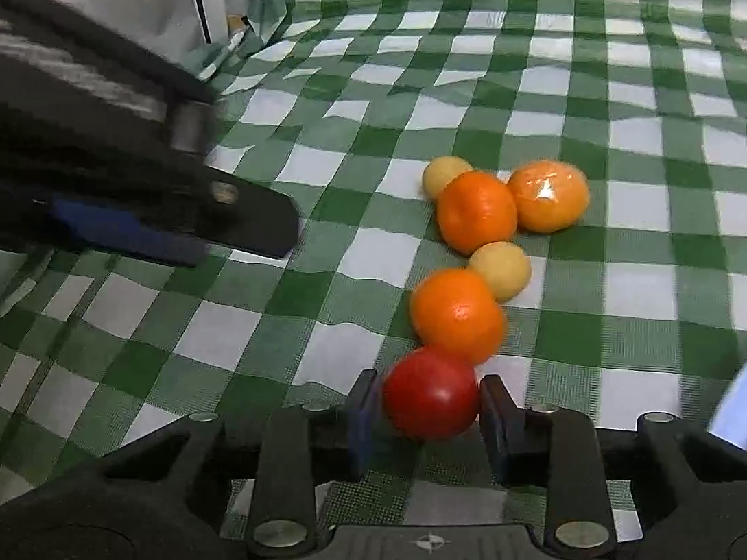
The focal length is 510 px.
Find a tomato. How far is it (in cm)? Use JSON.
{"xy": [431, 402], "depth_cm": 13.4}
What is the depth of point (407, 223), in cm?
25.5
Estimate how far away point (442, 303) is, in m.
0.186
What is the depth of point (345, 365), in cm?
20.2
